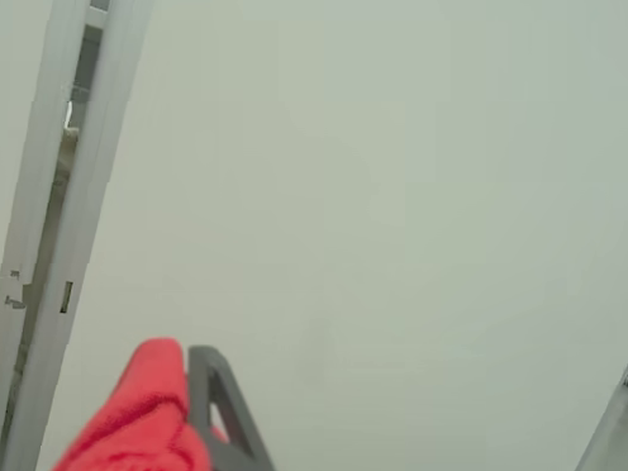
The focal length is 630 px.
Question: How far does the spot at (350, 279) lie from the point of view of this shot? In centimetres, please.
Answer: 78.4 cm

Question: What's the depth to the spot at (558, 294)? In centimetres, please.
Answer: 97.9 cm

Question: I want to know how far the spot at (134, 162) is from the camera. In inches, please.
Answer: 24.4 in

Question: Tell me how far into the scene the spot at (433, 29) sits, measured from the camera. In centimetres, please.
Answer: 76.2 cm

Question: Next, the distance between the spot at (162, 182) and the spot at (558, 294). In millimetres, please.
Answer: 618 mm

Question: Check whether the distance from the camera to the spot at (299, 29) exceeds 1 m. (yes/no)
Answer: no

